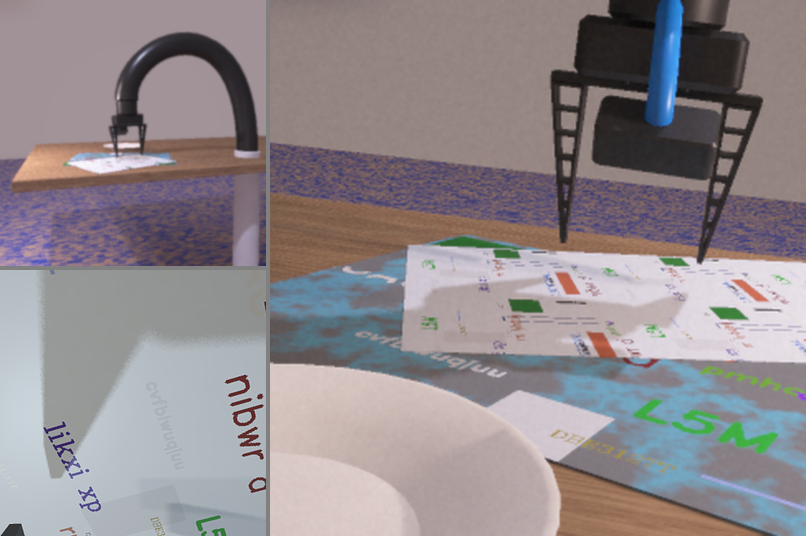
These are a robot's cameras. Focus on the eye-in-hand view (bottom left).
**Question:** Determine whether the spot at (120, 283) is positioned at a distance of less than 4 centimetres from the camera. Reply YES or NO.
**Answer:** NO

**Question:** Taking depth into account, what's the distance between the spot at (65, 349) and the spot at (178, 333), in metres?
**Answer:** 0.03 metres

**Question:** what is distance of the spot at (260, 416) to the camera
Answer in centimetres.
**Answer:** 10 centimetres

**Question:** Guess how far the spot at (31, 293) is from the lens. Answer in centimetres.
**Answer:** 9 centimetres

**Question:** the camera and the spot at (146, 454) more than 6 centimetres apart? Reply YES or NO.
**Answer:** YES

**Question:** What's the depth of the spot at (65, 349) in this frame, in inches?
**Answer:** 4 inches

